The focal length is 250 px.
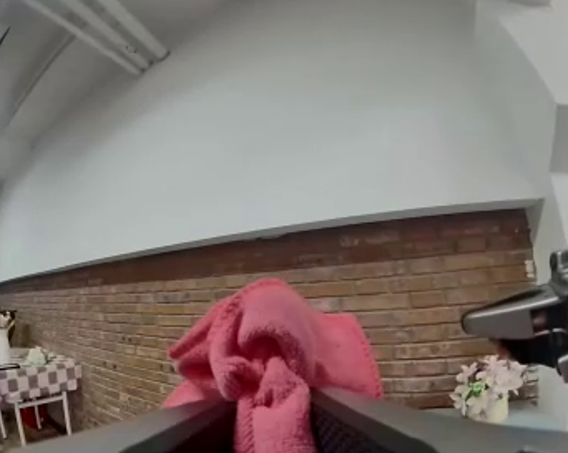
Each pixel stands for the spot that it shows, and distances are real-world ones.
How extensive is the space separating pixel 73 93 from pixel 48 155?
2.056 ft

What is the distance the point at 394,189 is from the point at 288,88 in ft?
1.99

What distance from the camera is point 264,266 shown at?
3.213ft

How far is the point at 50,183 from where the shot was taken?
163.6 cm

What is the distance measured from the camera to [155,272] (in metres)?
1.15

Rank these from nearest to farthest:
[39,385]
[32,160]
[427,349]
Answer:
1. [427,349]
2. [39,385]
3. [32,160]

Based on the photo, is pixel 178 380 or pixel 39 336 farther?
pixel 39 336

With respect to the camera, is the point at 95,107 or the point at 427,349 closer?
the point at 427,349

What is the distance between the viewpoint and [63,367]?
1069mm

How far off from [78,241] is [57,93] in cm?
160.4

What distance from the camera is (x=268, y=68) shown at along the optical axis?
1.08 m

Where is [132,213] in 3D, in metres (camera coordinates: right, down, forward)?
(-0.758, -0.090, 1.136)

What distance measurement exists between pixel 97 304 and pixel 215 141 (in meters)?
1.22

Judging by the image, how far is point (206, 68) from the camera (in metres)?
1.23

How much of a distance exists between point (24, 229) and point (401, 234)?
3.02m

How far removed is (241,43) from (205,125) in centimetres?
52.3

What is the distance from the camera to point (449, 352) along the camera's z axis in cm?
69.4

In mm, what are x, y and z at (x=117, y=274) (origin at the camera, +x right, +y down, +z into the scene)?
(-970, 254, 1248)

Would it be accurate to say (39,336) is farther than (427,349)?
Yes

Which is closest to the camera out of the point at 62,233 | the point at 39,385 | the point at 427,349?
the point at 427,349

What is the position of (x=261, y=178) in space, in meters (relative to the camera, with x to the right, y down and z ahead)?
(-0.081, -0.180, 0.934)

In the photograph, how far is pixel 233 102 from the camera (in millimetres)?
1092

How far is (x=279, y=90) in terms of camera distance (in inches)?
40.33
